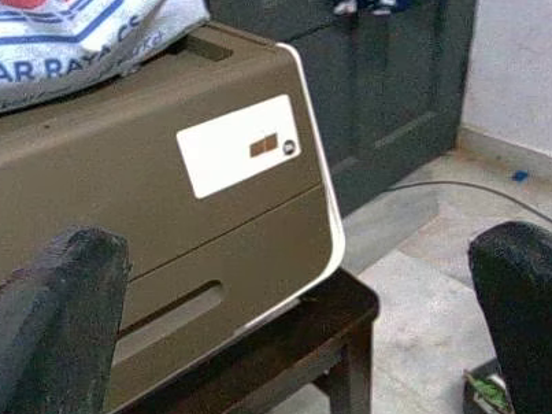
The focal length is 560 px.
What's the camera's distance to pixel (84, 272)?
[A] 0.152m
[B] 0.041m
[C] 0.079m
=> C
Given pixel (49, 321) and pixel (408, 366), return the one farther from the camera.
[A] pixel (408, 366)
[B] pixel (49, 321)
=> A
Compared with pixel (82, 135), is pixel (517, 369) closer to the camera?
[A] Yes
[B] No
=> A
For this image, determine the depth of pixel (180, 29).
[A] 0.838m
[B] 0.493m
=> B
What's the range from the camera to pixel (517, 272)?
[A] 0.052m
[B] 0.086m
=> B
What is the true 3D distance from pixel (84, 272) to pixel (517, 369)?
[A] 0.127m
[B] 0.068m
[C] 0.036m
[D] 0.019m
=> B
